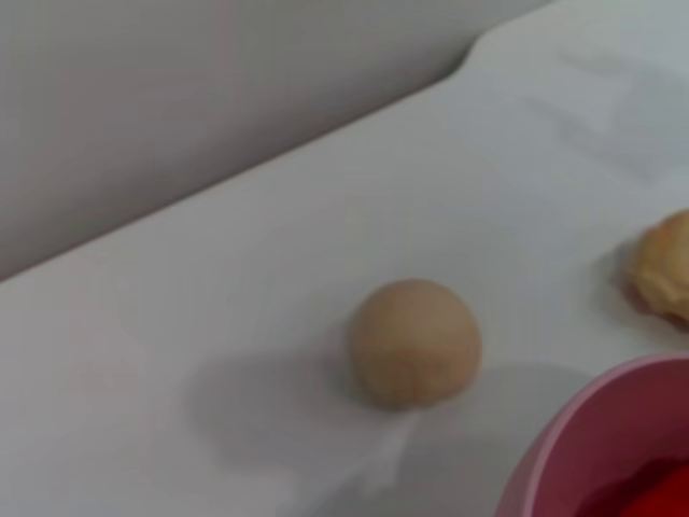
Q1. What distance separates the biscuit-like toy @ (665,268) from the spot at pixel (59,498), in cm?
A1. Estimated: 30.3 cm.

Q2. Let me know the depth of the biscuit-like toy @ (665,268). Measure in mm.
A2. It's roughly 326 mm from the lens.

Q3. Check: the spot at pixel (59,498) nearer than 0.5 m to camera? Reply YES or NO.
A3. YES

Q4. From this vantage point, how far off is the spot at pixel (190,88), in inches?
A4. The camera is 14.1 in from the spot at pixel (190,88).

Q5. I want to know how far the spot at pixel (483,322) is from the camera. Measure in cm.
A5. Somewhere near 34.0 cm.

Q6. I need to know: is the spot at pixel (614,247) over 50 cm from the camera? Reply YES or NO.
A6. NO

